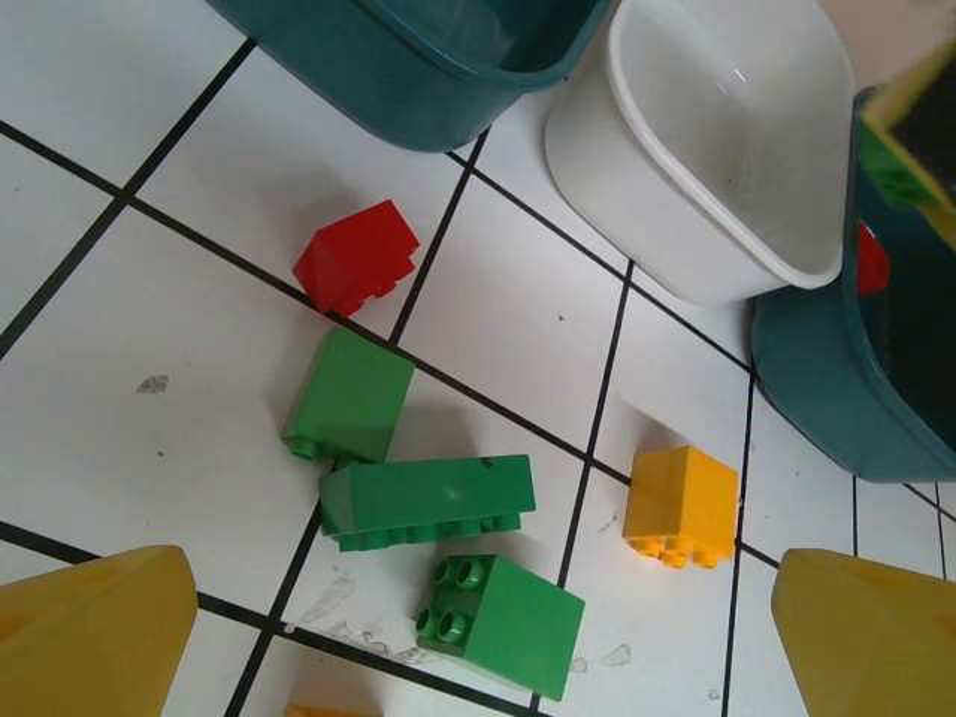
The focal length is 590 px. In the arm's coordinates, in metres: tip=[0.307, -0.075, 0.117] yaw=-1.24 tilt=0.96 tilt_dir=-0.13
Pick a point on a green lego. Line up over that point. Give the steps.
Green lego: at (493, 616)
Going straight down, the gripper lands at: (290, 582)
Offset right in the picture ≈ 0.053 m
Offset up in the picture ≈ -0.010 m
Picture right, in the arm's axes = (cos(yaw), sin(yaw)) = (cos(-1.24), sin(-1.24)) = (0.325, -0.946)
Picture up, in the arm's axes = (-sin(yaw), cos(yaw)) = (0.946, 0.325)
Move = offset right × picture right + offset up × picture up = 0.053 × (0.325, -0.946) + (-0.010) × (0.946, 0.325) = (0.008, -0.053) m
New position = tip + move = (0.307, -0.075) + (0.008, -0.053) = (0.315, -0.128) m
Distance to move = √(0.008² + (-0.053)²) = 0.054 m
Already lined up (within 0.02 m)? 0.054 ≥ 0.02, so no
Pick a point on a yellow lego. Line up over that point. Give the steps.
Yellow lego: at (681, 499)
Going straight down, the gripper lands at: (290, 582)
Offset right in the picture ≈ 0.143 m
Offset up in the picture ≈ 0.031 m
Picture right, in the arm's axes = (cos(yaw), sin(yaw)) = (cos(-1.24), sin(-1.24)) = (0.325, -0.946)
Picture up, in the arm's axes = (-sin(yaw), cos(yaw)) = (0.946, 0.325)
Move = offset right × picture right + offset up × picture up = 0.143 × (0.325, -0.946) + 0.031 × (0.946, 0.325) = (0.076, -0.125) m
New position = tip + move = (0.307, -0.075) + (0.076, -0.125) = (0.383, -0.200) m
Distance to move = √(0.076² + (-0.125)²) = 0.146 m
Already lined up (within 0.02 m)? 0.146 ≥ 0.02, so no
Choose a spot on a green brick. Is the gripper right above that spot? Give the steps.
Green brick: at (416, 501)
Going straight down, the gripper lands at: (290, 582)
Offset right in the picture ≈ 0.025 m
Offset up in the picture ≈ 0.022 m
Picture right, in the arm's axes = (cos(yaw), sin(yaw)) = (cos(-1.24), sin(-1.24)) = (0.325, -0.946)
Picture up, in the arm's axes = (-sin(yaw), cos(yaw)) = (0.946, 0.325)
Move = offset right × picture right + offset up × picture up = 0.025 × (0.325, -0.946) + 0.022 × (0.946, 0.325) = (0.029, -0.017) m
New position = tip + move = (0.307, -0.075) + (0.029, -0.017) = (0.336, -0.092) m
Distance to move = √(0.029² + (-0.017)²) = 0.034 m
Lined up (within 0.02 m)? 0.034 ≥ 0.02, so no
